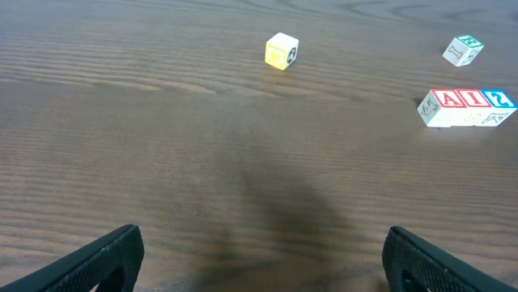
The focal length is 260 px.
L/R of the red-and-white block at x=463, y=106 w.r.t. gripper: right
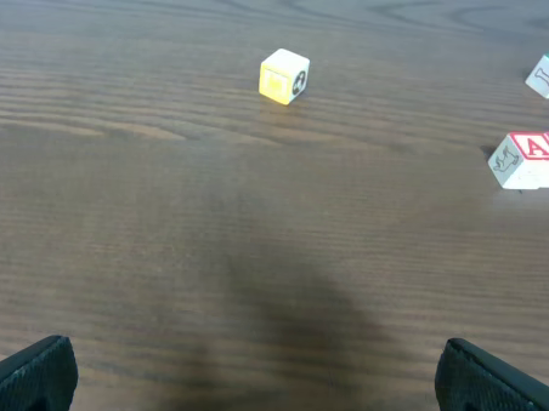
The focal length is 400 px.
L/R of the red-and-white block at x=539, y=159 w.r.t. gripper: right
